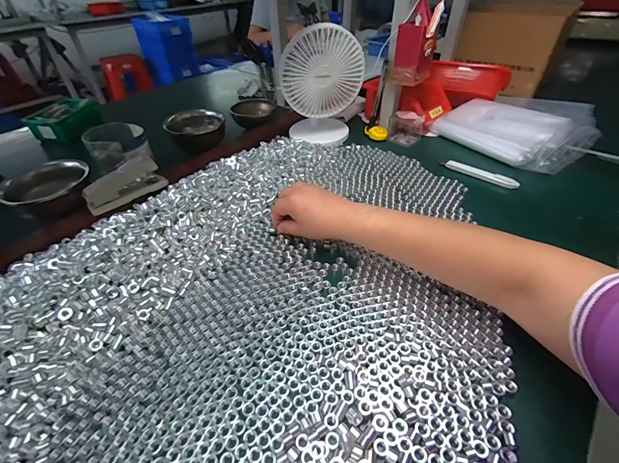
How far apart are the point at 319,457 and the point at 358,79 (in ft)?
2.013

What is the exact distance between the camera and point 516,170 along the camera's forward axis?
56.9 cm

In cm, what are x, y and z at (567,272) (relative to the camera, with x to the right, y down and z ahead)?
(22.0, 3.5, 26.5)

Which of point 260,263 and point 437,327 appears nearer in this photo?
point 437,327

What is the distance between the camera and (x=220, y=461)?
256 millimetres

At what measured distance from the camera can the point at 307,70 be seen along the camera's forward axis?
1.913 feet

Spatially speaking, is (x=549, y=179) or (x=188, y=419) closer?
(x=188, y=419)

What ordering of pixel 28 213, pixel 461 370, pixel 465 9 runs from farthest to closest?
pixel 465 9
pixel 28 213
pixel 461 370

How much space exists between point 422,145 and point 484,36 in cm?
39.4

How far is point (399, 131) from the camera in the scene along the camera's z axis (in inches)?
28.39

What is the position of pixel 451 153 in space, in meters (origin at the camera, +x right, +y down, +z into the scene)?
(0.301, -0.165, 0.660)

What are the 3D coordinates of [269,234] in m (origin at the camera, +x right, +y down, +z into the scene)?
(-0.060, 0.004, 0.464)

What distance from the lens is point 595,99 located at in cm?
143.7

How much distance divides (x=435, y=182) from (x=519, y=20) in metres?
0.536

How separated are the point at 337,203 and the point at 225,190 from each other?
0.206m

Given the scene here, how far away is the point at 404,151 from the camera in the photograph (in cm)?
63.6

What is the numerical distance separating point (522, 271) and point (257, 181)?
0.404 m

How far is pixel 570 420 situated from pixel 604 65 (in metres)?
1.687

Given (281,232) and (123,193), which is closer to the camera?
(281,232)

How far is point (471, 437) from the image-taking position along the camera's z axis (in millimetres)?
259

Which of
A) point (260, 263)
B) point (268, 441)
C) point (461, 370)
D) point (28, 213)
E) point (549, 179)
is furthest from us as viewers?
point (549, 179)

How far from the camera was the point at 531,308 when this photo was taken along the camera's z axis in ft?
0.917

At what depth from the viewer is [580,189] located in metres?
0.520
